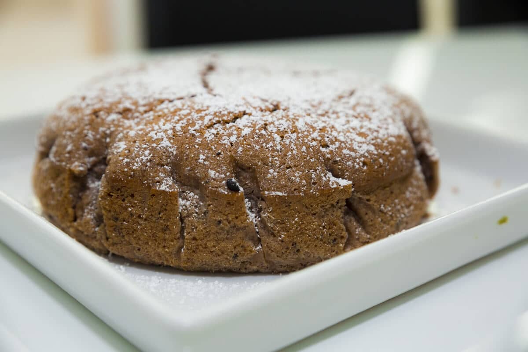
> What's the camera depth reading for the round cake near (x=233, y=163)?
38.3cm
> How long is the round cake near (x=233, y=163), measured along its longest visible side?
19.5cm
